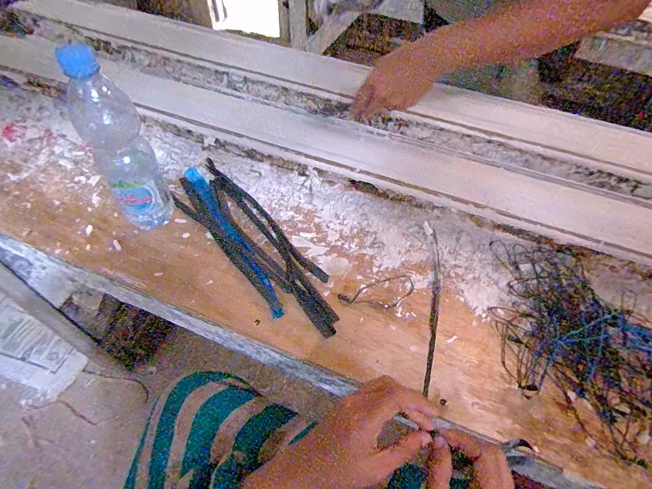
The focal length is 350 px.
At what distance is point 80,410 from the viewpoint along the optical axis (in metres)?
1.106

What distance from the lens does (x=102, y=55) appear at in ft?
2.532

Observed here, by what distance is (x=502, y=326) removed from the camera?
445mm

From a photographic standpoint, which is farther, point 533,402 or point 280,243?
point 280,243

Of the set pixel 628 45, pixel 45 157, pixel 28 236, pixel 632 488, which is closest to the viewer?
pixel 632 488

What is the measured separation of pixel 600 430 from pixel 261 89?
2.468 ft

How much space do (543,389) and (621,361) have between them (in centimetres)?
10.7

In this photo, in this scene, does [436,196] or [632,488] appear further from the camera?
[436,196]

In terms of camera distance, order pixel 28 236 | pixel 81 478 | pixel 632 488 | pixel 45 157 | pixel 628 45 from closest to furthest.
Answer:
1. pixel 632 488
2. pixel 28 236
3. pixel 45 157
4. pixel 81 478
5. pixel 628 45

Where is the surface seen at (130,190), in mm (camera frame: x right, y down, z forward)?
(-247, -68, 441)

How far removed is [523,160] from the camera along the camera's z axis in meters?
0.616

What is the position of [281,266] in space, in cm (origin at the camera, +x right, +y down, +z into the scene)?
(-6.2, 3.0, 47.8)

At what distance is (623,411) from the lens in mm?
387

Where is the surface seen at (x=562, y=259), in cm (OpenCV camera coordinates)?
(34.0, 2.1, 50.1)

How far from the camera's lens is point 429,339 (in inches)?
16.88

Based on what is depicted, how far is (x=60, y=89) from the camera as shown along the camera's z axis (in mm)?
697

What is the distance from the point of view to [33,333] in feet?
4.059

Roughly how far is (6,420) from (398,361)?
1341 mm

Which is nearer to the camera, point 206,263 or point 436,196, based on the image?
point 206,263

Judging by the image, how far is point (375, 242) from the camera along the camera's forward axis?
0.517 meters

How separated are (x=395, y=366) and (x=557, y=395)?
0.184 m

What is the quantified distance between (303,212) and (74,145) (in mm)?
423

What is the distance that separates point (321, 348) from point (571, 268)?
369 mm
